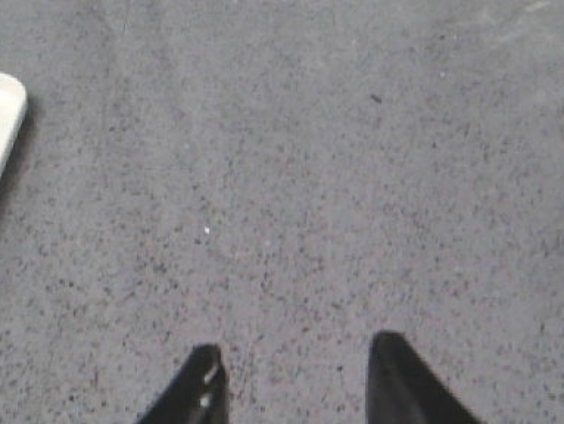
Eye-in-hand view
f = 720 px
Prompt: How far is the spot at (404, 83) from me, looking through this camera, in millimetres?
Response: 465 millimetres

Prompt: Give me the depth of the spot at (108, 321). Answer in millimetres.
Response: 320 millimetres

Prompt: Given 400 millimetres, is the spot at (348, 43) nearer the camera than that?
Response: no

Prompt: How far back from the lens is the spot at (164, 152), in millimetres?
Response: 412 millimetres

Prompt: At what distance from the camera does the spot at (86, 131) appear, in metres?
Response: 0.427 metres

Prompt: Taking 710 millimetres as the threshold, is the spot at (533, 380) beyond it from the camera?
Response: no

